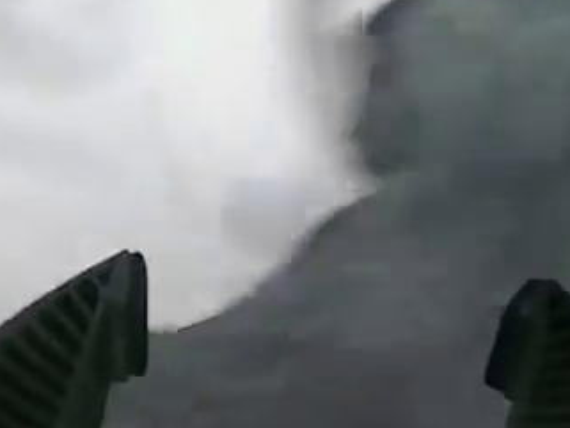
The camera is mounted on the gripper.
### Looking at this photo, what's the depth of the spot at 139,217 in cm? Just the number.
17.4

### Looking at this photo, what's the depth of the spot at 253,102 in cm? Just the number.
15.8

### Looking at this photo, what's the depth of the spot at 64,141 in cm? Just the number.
16.5

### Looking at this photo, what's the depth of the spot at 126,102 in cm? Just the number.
16.0

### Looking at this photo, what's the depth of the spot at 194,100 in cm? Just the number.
15.8

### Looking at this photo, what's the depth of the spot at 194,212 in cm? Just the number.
17.2

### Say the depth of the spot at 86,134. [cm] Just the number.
16.4

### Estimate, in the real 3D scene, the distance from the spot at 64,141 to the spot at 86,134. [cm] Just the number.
0.5

